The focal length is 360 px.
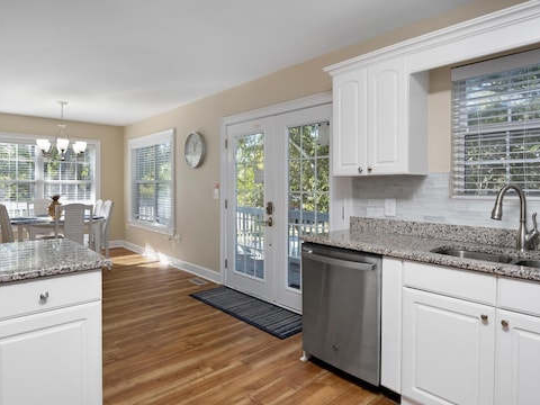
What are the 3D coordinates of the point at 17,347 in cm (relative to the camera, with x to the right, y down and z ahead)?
(-99, 57, 147)

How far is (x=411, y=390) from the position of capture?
6.37 feet

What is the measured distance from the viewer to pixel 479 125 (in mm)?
2271

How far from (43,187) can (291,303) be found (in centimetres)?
510

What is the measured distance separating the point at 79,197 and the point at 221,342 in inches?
201

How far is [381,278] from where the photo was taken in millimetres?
2057

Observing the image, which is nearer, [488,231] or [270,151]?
[488,231]

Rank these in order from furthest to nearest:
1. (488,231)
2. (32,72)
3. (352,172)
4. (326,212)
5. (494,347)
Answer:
1. (32,72)
2. (326,212)
3. (352,172)
4. (488,231)
5. (494,347)

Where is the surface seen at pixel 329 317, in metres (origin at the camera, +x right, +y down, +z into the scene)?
(0.39, 0.75, 2.35)

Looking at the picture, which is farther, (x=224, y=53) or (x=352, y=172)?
(x=224, y=53)

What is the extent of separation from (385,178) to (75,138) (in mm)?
5872

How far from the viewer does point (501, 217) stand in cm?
191

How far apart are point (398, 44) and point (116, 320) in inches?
128

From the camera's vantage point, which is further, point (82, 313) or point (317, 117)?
point (317, 117)

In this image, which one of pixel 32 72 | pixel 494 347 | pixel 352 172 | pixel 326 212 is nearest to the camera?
pixel 494 347

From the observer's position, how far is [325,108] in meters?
3.17

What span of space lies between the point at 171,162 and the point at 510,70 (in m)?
4.56

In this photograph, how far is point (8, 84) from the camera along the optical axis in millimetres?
4360

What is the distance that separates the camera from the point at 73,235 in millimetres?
4570

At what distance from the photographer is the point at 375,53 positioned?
240 cm

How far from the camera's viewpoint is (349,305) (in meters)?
2.22

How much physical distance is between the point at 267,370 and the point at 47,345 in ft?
4.55

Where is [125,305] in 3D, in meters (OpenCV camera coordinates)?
(-1.47, 1.06, 3.78)
